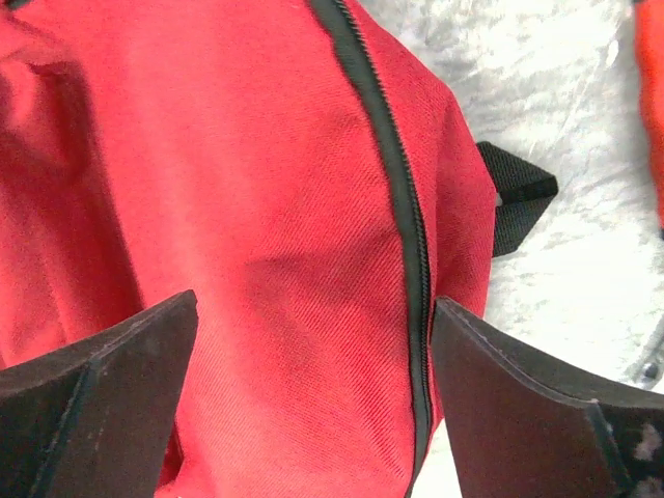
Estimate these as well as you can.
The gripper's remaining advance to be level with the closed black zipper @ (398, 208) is 0.01 metres.
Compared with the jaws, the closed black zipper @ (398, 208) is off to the right.
